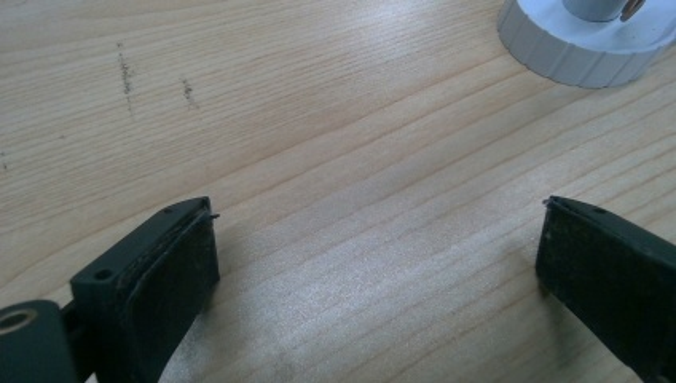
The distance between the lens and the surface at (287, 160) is 4.4 in.
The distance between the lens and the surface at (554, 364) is 3.4 in.
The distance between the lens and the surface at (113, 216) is 4.1 in.
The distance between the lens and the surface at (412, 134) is 4.6 in.
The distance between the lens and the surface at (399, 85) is 5.0 in.
